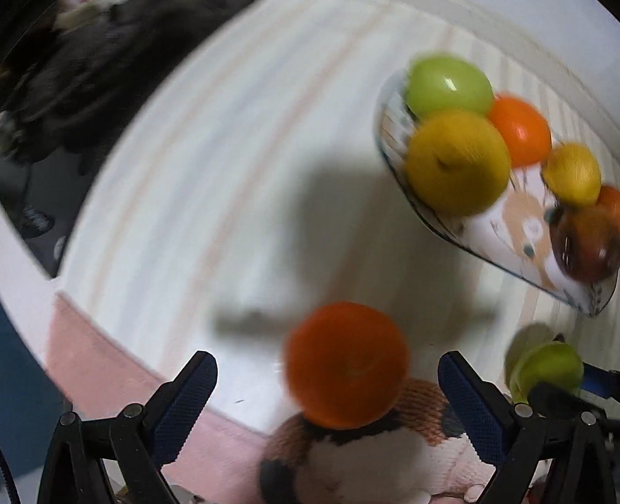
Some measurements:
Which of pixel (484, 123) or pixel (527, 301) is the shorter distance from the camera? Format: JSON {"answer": "pixel (484, 123)"}
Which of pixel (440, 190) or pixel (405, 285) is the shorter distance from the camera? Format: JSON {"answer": "pixel (440, 190)"}
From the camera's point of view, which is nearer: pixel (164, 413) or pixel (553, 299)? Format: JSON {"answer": "pixel (164, 413)"}
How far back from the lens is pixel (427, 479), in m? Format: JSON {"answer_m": 0.131}
